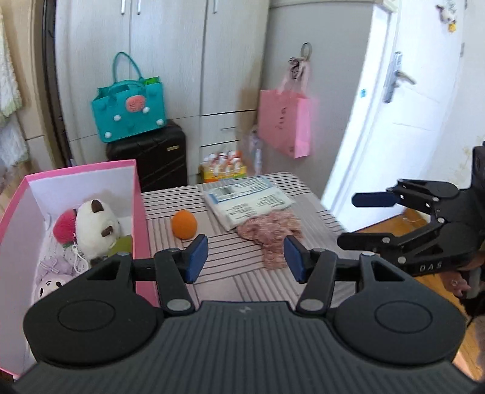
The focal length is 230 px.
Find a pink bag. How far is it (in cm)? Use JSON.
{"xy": [283, 123], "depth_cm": 97.7}
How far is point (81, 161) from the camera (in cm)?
92.0
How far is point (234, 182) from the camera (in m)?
0.451
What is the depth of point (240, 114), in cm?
127.1
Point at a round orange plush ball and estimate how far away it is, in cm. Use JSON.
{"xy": [184, 222], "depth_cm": 32.2}
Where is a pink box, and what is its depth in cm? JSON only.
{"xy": [112, 181], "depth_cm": 29.7}
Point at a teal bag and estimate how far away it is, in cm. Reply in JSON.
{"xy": [127, 108], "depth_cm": 75.0}
